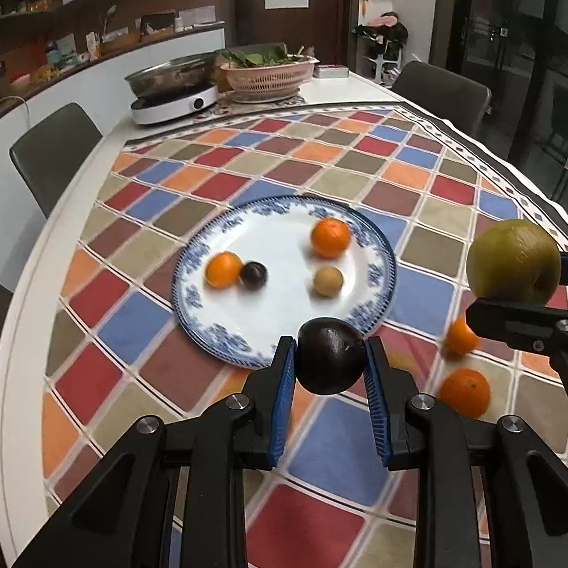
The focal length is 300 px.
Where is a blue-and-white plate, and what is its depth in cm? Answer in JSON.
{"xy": [235, 324], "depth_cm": 24.4}
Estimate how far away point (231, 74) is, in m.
0.595
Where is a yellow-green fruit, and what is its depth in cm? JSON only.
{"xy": [514, 259], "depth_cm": 11.0}
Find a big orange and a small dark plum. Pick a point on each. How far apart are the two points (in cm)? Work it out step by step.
Big orange: pixel (465, 390), depth ≈ 18.2 cm
Small dark plum: pixel (331, 350), depth ≈ 10.4 cm
Offset across the image ≈ 10.8 cm
Depth offset = 18.2 - 10.4 = 7.8 cm
Distance = √(offset across the image² + depth offset²) = √(10.8² + 7.8²) = 13.3 cm
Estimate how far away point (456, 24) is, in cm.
127.1
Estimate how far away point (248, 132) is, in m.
0.535
